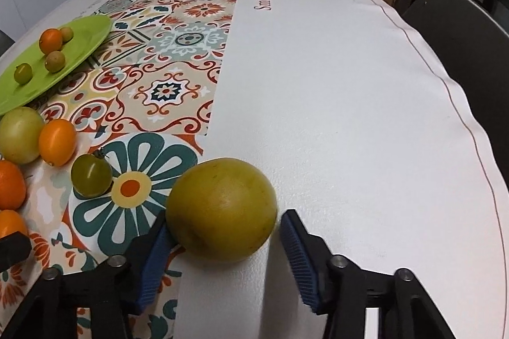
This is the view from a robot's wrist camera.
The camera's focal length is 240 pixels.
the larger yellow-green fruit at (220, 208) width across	5cm
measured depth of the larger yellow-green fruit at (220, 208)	9cm
